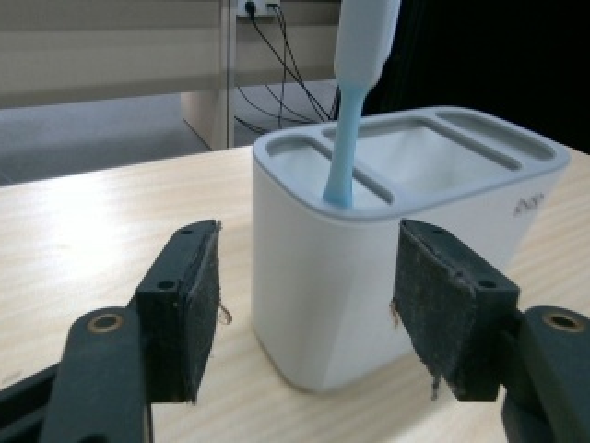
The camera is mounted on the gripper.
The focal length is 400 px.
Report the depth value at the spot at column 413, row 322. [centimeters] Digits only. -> 9.4
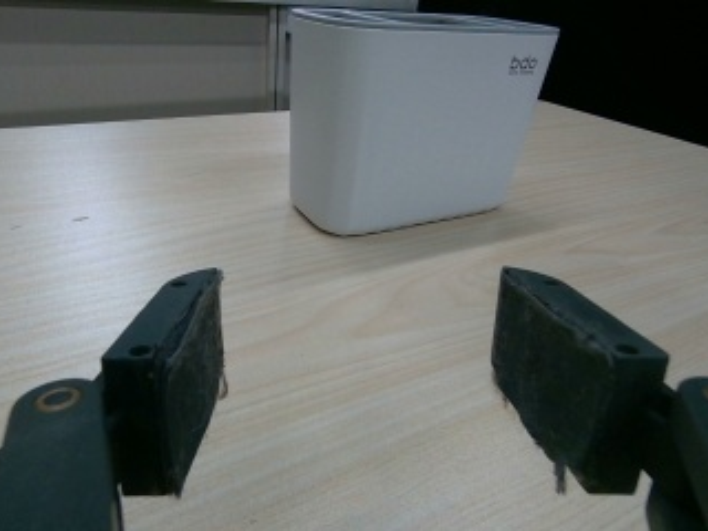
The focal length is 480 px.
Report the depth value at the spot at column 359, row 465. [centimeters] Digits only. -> 14.8
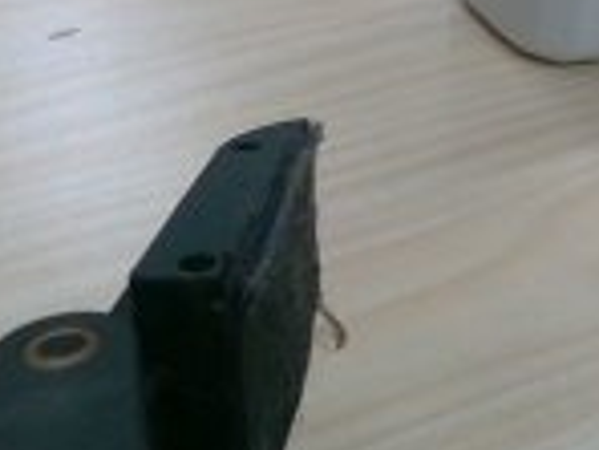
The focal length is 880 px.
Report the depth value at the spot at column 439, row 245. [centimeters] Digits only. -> 19.6
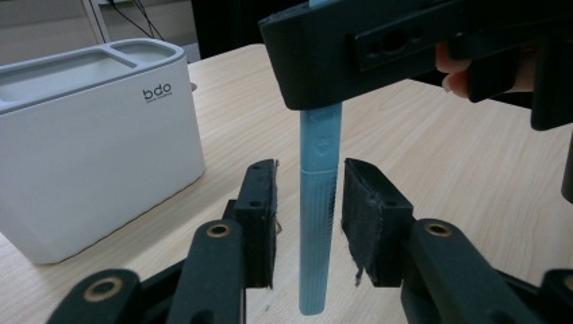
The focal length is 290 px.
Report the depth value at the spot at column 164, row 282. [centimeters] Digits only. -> 6.5
